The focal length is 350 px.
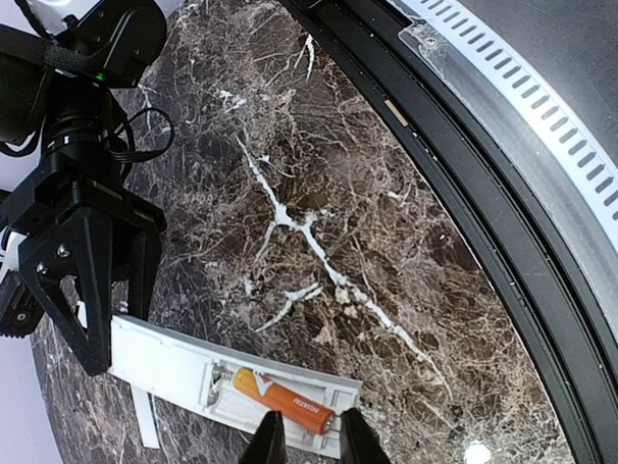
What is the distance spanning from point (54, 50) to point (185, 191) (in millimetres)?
206

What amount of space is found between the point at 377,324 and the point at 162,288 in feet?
0.74

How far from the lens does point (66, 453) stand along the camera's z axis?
0.41 metres

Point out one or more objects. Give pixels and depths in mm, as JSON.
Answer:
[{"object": "remote control", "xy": [170, 364], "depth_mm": 135}]

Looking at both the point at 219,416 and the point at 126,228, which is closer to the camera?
the point at 219,416

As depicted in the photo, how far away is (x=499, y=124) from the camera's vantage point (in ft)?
0.73

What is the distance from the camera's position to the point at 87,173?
155 millimetres

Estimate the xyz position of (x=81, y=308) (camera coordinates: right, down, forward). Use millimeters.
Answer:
(-119, 40, 153)

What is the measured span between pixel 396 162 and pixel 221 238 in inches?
6.63

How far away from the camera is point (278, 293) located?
0.28 metres

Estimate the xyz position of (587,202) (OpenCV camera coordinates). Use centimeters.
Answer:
(19.0, -2.1, 18.6)

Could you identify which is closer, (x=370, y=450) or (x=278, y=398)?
(x=370, y=450)

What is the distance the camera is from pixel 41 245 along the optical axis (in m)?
0.14

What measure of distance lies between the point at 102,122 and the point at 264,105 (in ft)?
0.54

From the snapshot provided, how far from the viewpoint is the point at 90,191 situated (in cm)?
15.2

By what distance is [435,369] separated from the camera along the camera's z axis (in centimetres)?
21.7

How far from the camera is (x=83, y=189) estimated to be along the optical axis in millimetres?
147

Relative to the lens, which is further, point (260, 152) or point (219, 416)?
point (260, 152)
